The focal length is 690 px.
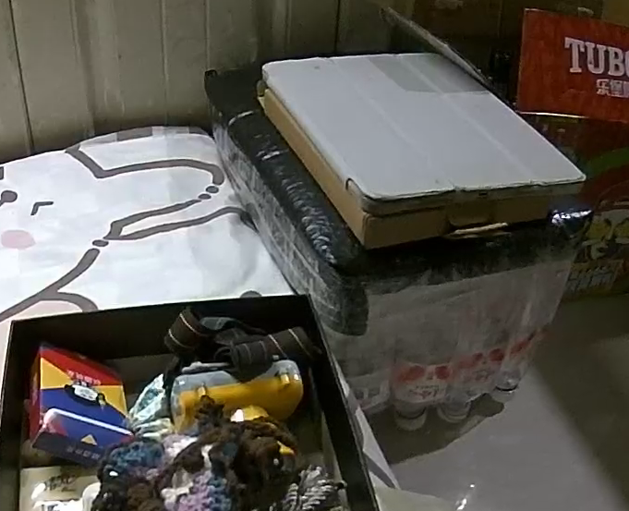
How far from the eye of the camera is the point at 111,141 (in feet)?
2.371

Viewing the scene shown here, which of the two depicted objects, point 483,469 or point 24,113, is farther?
point 24,113

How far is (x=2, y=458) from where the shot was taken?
0.329 metres

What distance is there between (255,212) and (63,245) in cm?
17.4

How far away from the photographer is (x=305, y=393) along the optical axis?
0.417 metres

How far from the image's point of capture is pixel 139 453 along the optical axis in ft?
1.011

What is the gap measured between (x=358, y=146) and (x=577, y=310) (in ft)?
1.535

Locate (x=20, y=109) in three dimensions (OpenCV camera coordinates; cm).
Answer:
(-31.1, -17.2, 69.0)

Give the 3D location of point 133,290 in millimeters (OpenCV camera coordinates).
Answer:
(-146, 26, 543)

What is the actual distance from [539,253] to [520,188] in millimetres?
67

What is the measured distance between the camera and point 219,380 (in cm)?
38.5

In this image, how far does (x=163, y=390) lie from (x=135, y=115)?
427 mm

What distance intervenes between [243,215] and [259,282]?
0.322 feet

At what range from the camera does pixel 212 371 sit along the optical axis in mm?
390

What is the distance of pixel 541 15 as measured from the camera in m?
0.636

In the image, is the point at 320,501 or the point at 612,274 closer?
the point at 320,501

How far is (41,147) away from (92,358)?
381mm

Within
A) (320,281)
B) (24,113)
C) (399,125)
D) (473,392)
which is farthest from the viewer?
(24,113)

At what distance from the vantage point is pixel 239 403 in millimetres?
383

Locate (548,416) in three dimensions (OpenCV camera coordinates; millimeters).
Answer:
(253, 163, 692)

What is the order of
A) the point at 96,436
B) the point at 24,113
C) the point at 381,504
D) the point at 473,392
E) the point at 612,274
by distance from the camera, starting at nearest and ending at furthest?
the point at 96,436
the point at 381,504
the point at 473,392
the point at 24,113
the point at 612,274

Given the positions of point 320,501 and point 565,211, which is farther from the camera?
point 565,211

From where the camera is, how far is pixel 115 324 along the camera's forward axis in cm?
43.1
